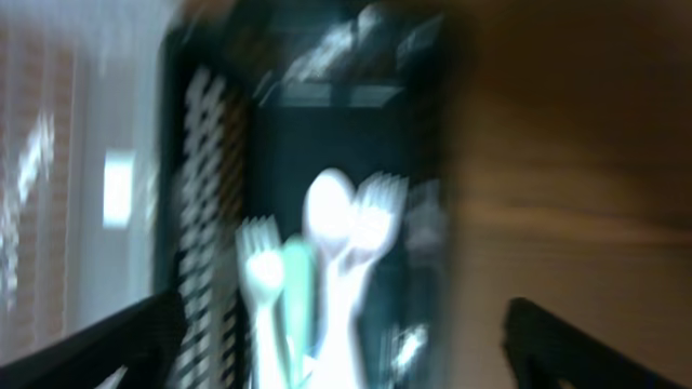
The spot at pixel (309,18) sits 221 millimeters from the camera.
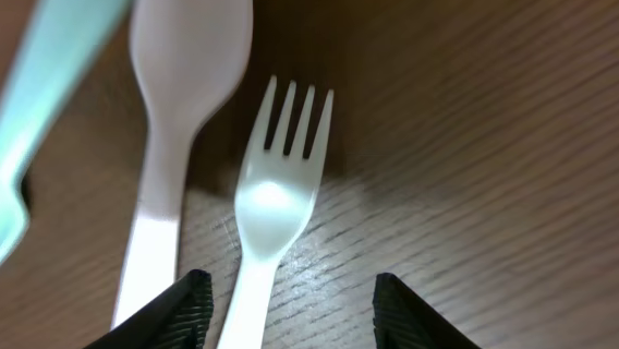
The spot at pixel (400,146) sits 115 millimeters from the camera.
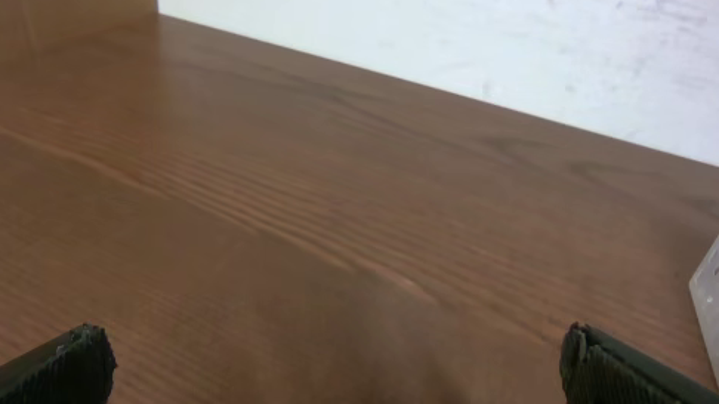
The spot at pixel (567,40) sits 531 millimeters from the camera.
